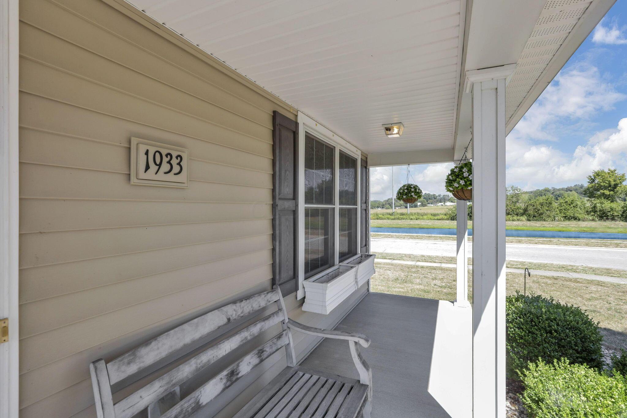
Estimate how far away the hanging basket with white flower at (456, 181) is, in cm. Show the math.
Opposite edges: (466, 161), (466, 200)
True span ≈ 33.5 cm
Span in the image = 200 - 161 = 39 px
Focal length ≈ 280 px
Depth = focal length · true span / span in the image = 280 · 33.5 / 39 = 240.5 cm
